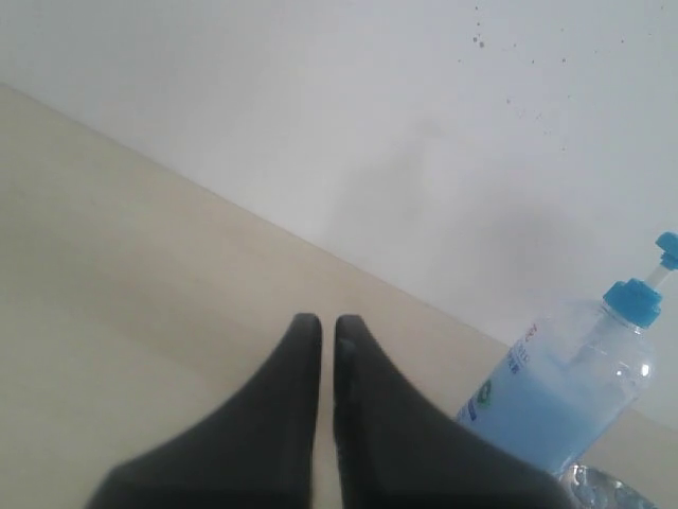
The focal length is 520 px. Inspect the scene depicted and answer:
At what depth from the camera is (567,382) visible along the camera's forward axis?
0.36 m

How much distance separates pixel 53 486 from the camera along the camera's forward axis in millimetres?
275

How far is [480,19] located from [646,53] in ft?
0.54

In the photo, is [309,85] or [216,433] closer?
[216,433]

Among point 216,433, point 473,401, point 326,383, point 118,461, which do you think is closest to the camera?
point 216,433

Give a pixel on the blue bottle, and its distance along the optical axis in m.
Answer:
(567, 393), 0.360 m

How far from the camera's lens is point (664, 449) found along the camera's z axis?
2.066 feet

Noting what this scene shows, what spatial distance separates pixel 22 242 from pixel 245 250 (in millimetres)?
213

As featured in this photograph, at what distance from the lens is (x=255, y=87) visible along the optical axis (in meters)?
0.59

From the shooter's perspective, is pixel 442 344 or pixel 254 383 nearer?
pixel 254 383

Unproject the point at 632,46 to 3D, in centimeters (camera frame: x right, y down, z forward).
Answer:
(28.8, -18.0, 51.3)

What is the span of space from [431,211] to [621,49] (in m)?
0.25

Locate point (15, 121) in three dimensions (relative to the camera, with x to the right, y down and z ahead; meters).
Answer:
(-0.354, -0.120, 0.580)

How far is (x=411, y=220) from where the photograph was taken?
2.043ft

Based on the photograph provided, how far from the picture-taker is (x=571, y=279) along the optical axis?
24.54 inches

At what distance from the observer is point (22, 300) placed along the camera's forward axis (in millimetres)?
371

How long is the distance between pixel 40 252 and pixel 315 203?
0.997 feet

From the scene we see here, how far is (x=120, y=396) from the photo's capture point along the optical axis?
1.119 ft
